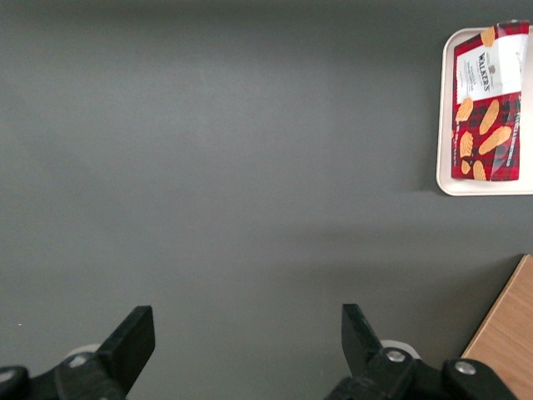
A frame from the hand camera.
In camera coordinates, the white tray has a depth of 551mm.
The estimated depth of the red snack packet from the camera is 446mm.
